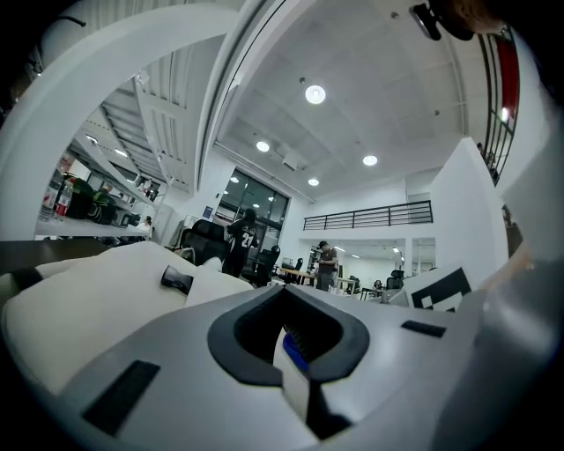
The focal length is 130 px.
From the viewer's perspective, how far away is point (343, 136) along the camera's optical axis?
4426 millimetres

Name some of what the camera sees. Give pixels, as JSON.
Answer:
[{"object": "backpack", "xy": [89, 304]}]

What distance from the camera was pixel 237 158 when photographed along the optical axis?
18.435 ft

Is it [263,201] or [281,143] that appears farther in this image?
[263,201]

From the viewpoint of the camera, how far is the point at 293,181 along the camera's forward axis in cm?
742.3

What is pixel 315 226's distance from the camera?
6859mm

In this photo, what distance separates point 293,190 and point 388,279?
609.3 centimetres

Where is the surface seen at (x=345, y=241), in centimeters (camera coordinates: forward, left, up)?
(558.2, -282.2, -95.2)

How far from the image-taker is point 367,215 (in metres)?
4.942

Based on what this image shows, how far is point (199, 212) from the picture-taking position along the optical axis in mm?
4790

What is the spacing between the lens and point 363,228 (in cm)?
486.2

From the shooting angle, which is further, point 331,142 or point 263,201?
point 263,201

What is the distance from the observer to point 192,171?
284.4 cm

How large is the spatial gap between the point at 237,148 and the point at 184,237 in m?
5.804

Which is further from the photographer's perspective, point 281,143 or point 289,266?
point 281,143

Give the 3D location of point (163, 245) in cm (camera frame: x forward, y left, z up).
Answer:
(386.3, 433.4, -90.8)

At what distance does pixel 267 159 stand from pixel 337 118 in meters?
3.776

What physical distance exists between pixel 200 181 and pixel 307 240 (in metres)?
5.754
